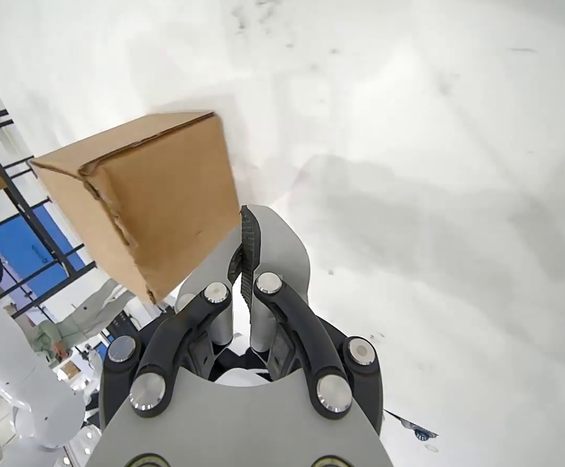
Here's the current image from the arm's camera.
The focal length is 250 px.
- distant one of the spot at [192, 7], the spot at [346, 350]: the spot at [192, 7]
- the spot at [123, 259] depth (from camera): 125 millimeters
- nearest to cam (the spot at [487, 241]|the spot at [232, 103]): the spot at [487, 241]
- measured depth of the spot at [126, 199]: 105 millimeters
